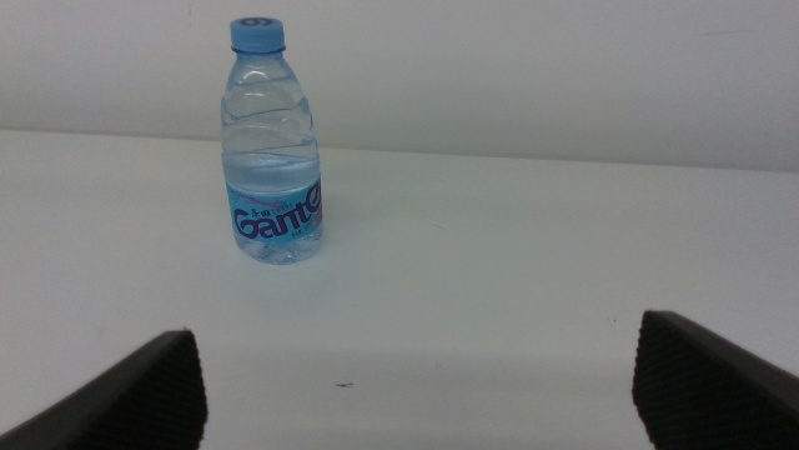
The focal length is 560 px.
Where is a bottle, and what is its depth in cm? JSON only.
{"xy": [270, 154], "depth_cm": 36.8}
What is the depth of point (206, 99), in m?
0.62
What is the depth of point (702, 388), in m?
0.10
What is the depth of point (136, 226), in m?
0.45
